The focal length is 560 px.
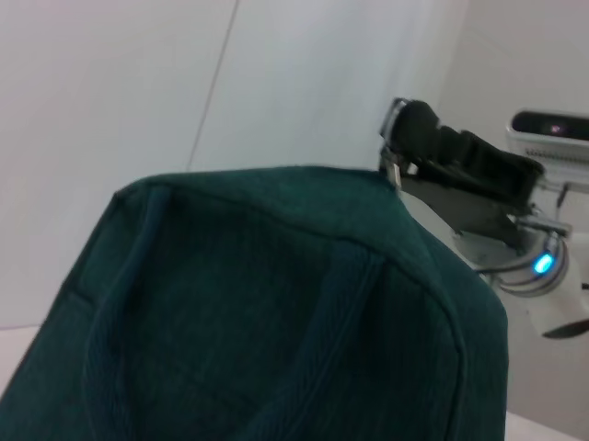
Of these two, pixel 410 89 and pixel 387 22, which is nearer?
pixel 387 22

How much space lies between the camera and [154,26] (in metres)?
0.555

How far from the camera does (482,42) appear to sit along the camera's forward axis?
163.7cm

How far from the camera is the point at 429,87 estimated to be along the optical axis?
1531 millimetres

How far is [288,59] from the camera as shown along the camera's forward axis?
80.5 centimetres

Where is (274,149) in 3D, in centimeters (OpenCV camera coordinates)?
(-2.2, -11.4, 85.5)

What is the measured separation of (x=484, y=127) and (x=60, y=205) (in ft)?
4.498

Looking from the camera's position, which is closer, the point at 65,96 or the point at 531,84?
the point at 65,96

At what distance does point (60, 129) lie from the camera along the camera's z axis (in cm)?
49.8

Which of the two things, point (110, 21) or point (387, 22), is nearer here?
point (110, 21)

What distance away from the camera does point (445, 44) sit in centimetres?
154.1

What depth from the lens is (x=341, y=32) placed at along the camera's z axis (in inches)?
36.70

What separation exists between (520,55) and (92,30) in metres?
1.414

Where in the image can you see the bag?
[277,313]

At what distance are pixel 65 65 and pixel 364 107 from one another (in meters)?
0.752

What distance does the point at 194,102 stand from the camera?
0.649 metres

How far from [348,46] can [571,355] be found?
1091mm

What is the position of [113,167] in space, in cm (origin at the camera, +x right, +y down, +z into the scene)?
(-17.7, -5.7, 56.9)
